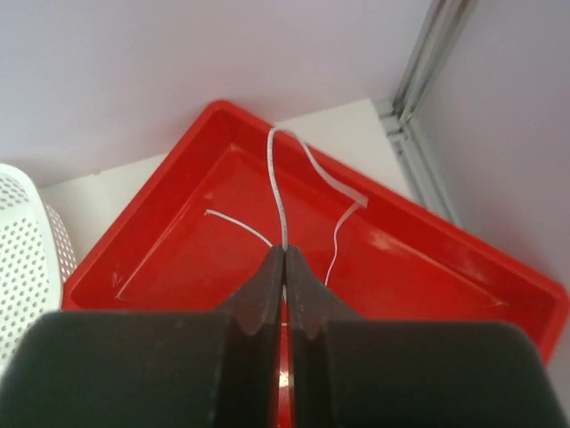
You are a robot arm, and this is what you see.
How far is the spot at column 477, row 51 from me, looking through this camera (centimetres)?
36.2
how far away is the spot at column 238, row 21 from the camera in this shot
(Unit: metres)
0.331
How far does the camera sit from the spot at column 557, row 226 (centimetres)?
32.8
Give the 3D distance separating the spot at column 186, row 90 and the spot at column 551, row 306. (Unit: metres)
0.441
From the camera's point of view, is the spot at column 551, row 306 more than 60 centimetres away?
no
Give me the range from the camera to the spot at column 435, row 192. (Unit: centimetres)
49.9
